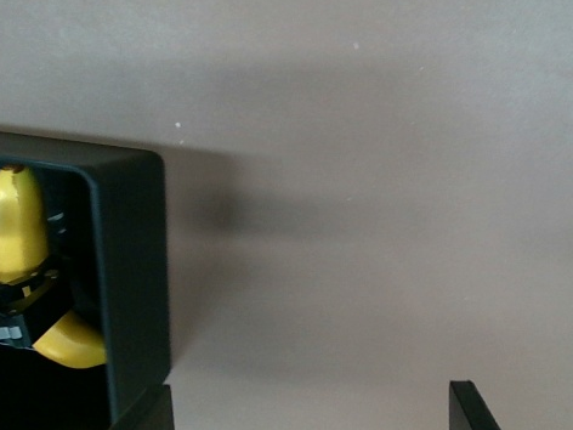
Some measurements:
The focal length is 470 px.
Horizontal and vertical move so the jaws point at the banana? Measure in cm. Roughly is fine. Leave out the unit. Positive means right and down.
Answer:
-23, -4
What's the hand-relative offset to the black box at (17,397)? Measure in cm. Roughly is fine. Leave out the unit. Positive means right and down and forward.
Answer:
-28, 13, 24
Determine if the end effector, advanced 30 centimeters along its pointing direction, would still be short of the banana. Yes or no?
Answer:
no
